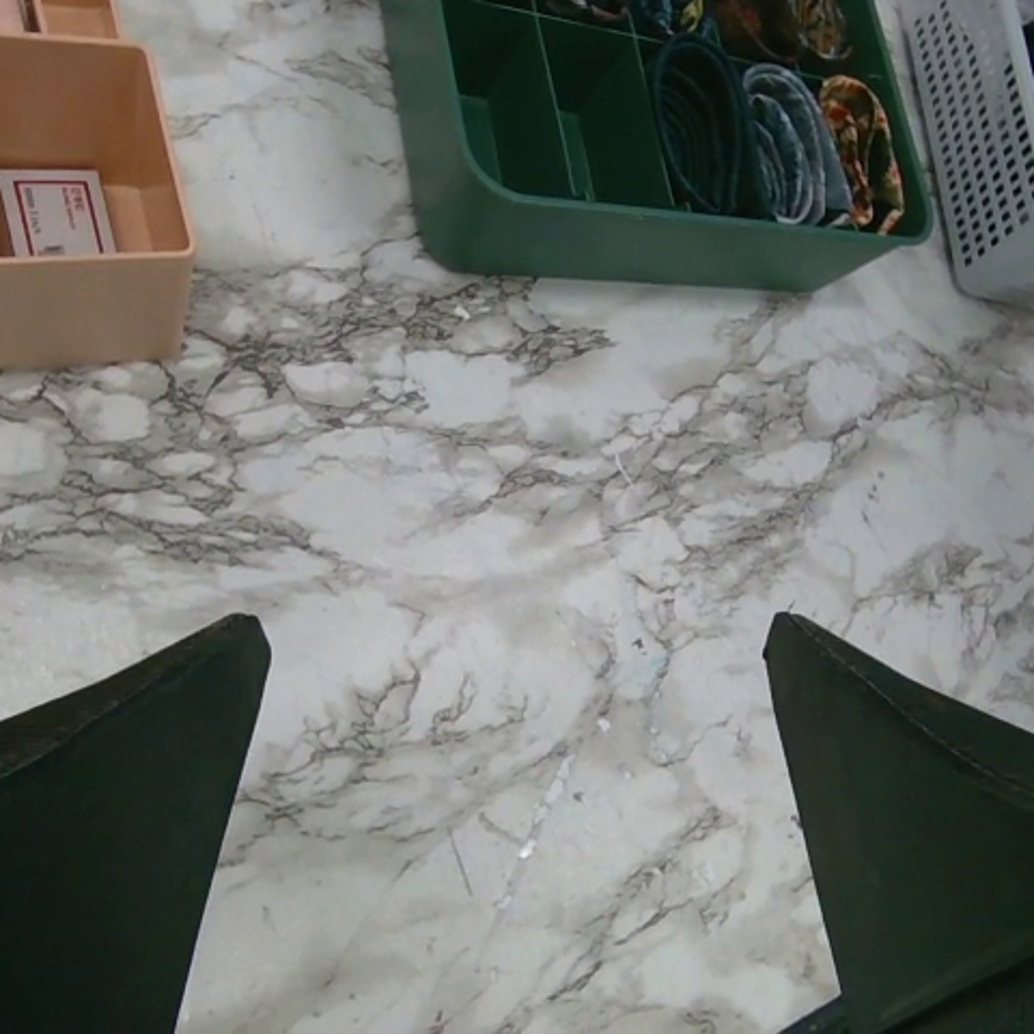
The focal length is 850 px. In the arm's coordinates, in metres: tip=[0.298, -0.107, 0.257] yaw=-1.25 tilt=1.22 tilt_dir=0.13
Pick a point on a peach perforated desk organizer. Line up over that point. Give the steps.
Peach perforated desk organizer: pixel (57, 95)
Where the gripper would land: (280, 723)
Error right in the image ≈ -0.113 m
Error up in the image ≈ 0.221 m
Image right, in the arm's axes = (cos(yaw), sin(yaw)) = (cos(-1.25), sin(-1.25)) = (0.315, -0.949)
Image up, in the arm's axes = (-sin(yaw), cos(yaw)) = (0.949, 0.315)
Move = error right × image right + error up × image up = -0.113 × (0.315, -0.949) + 0.221 × (0.949, 0.315) = (0.174, 0.177) m
Target = tip + move = (0.298, -0.107) + (0.174, 0.177) = (0.472, 0.070) m
Distance to move = √(0.174² + 0.177²) = 0.248 m
Lined up before the move (within 0.02 m)? 0.248 ≥ 0.02, so no
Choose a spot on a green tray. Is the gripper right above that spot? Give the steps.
Green tray: pixel (526, 113)
Where the gripper would land: (280, 723)
Error right in the image ≈ 0.086 m
Error up in the image ≈ 0.307 m
Image right, in the arm's axes = (cos(yaw), sin(yaw)) = (cos(-1.25), sin(-1.25)) = (0.315, -0.949)
Image up, in the arm's axes = (-sin(yaw), cos(yaw)) = (0.949, 0.315)
Move = error right × image right + error up × image up = 0.086 × (0.315, -0.949) + 0.307 × (0.949, 0.315) = (0.318, 0.015) m
Target = tip + move = (0.298, -0.107) + (0.318, 0.015) = (0.616, -0.092) m
Distance to move = √(0.318² + 0.015²) = 0.318 m
Lined up (within 0.02 m)? 0.318 ≥ 0.02, so no
